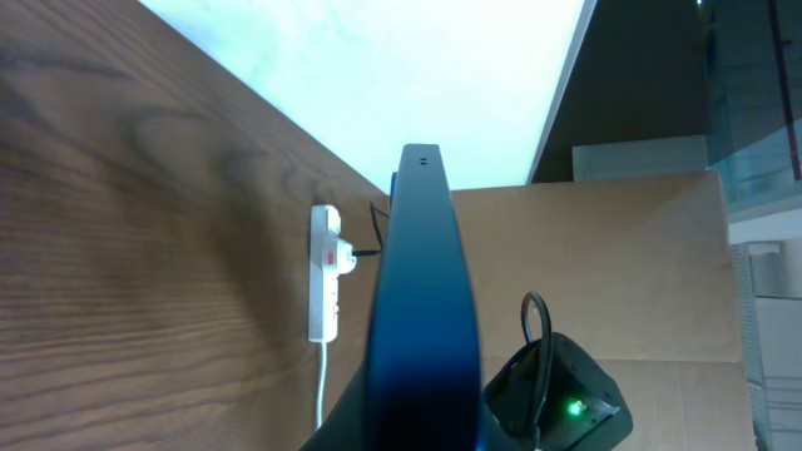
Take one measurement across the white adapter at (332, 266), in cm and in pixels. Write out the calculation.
Physical span: about 20.3 cm
Opposite edges: (331, 340), (333, 207)
Apparent span = sqrt((333 - 331)^2 + (340 - 207)^2) = 133 px
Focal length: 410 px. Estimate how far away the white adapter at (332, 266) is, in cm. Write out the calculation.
Distance = focal length * physical span / apparent span = 410 * 20.3 / 133 = 62.6 cm
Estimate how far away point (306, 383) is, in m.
0.586
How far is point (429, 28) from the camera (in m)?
0.370
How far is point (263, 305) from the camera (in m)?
0.486
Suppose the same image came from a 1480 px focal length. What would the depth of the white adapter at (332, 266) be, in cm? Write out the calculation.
Distance = focal length * physical span / apparent span = 1480 * 20.3 / 133 = 225.9 cm
